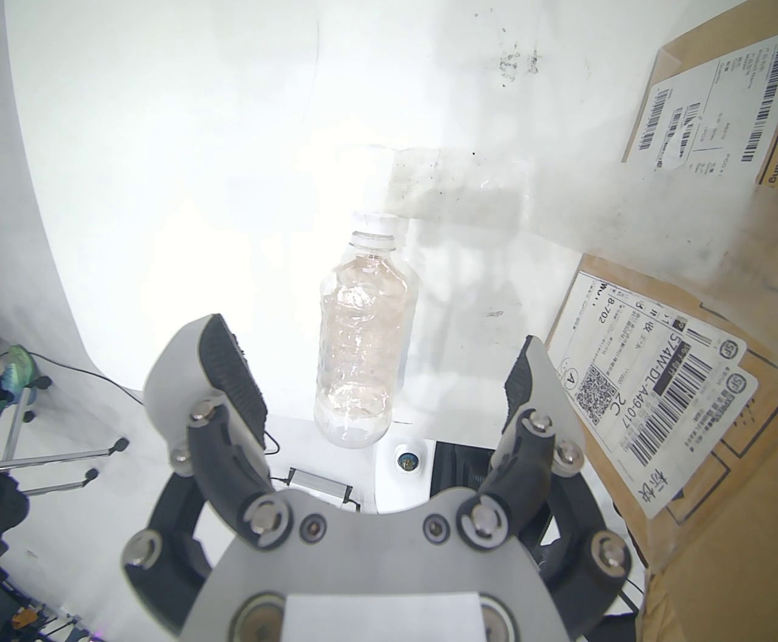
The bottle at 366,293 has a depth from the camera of 187 millimetres.
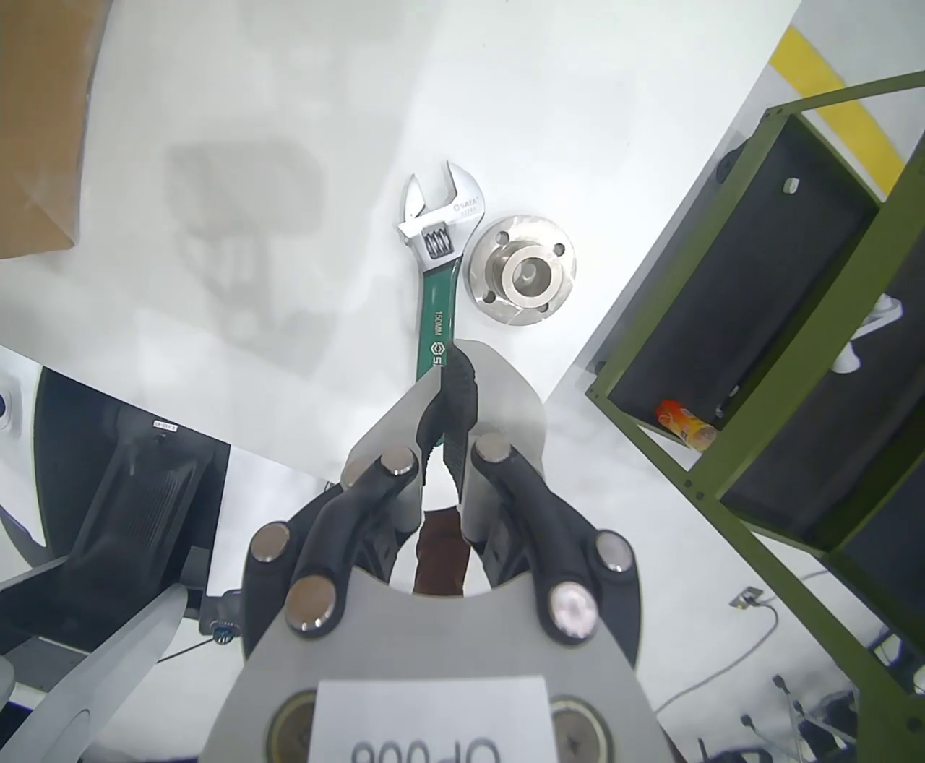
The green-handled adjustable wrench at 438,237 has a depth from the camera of 171 millimetres.
